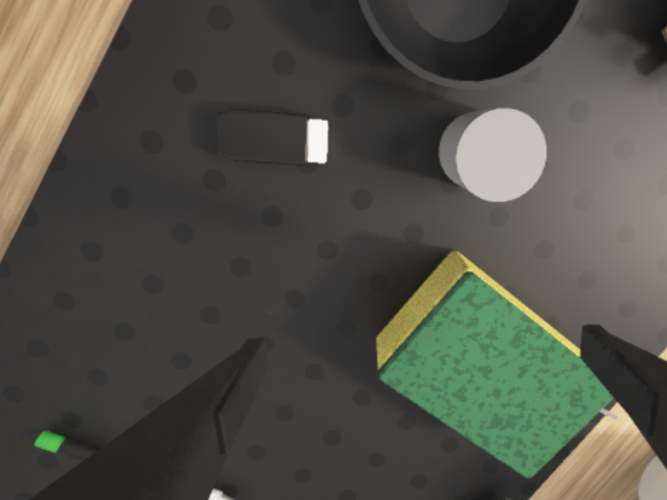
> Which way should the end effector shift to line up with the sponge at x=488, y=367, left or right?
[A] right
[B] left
A
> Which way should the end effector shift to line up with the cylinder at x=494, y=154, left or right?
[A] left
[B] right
B
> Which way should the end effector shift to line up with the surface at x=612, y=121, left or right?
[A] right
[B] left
A
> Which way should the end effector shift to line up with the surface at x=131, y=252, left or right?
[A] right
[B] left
B
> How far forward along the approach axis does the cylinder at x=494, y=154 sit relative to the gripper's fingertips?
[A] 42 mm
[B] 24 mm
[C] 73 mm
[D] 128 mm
A
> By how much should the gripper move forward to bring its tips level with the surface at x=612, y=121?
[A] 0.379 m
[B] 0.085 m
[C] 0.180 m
B
